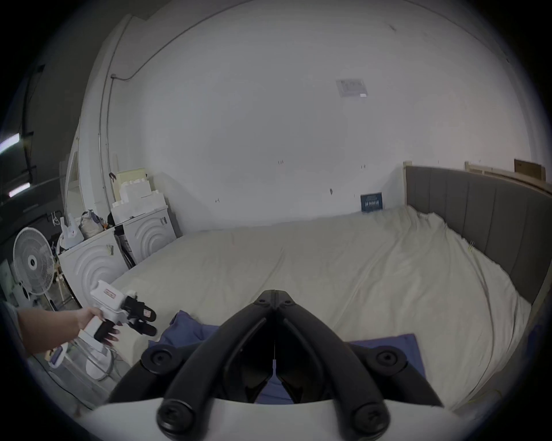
Less than 2m from the camera: is that where the point at (143, 210) is? Answer in JSON.
Answer:
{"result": true}
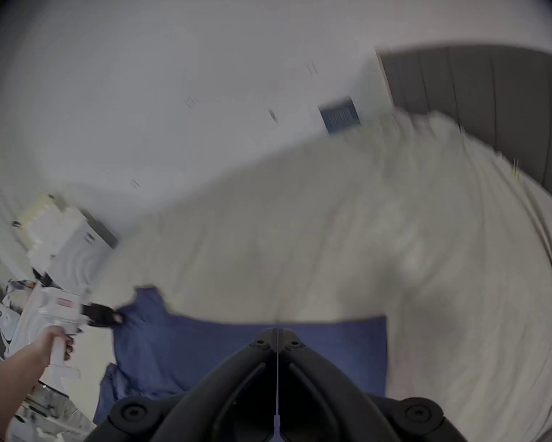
Less than 0.53m from the camera: is that where the point at (253, 323) is? Answer in JSON.
Answer:
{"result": true}
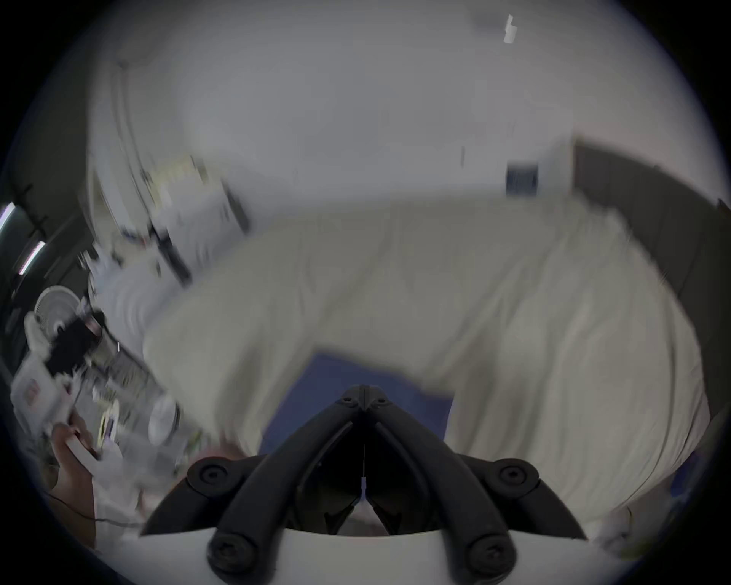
Less than 2m from the camera: is that where the point at (330, 149) is? Answer in JSON.
Answer:
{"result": true}
